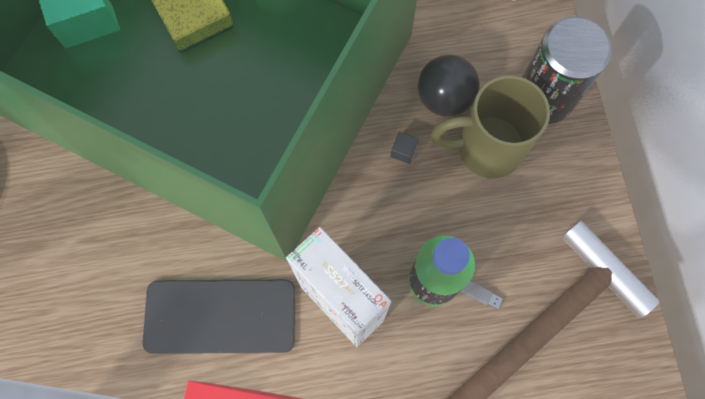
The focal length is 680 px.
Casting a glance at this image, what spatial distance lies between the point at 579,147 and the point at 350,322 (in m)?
0.37

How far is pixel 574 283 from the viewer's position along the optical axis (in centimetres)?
69.3

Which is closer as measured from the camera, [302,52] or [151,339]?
[151,339]

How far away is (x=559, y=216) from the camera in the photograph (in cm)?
72.7

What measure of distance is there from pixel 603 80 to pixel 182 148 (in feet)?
1.76

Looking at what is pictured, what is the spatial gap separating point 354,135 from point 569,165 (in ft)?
0.78

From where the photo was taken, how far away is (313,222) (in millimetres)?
726

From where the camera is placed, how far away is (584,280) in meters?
0.69

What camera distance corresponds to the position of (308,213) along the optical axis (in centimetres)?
69.7

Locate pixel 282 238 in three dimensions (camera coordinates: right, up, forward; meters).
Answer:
(-0.065, -0.037, 0.631)

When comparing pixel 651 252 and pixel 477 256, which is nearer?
pixel 477 256

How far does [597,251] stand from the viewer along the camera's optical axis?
0.69 meters

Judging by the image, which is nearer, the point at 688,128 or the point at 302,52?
the point at 688,128

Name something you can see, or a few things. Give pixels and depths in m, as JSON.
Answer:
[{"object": "mug", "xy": [503, 119], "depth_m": 0.751}, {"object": "USB stick", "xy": [482, 294], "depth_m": 0.696}, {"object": "phone", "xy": [219, 317], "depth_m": 0.691}, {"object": "bottle", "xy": [441, 270], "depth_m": 0.578}]

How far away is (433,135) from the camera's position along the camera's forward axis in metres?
0.69

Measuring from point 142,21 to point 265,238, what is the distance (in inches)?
13.07

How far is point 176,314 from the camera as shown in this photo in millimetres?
692

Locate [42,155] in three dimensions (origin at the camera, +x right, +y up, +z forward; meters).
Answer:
(-0.342, 0.049, 0.748)
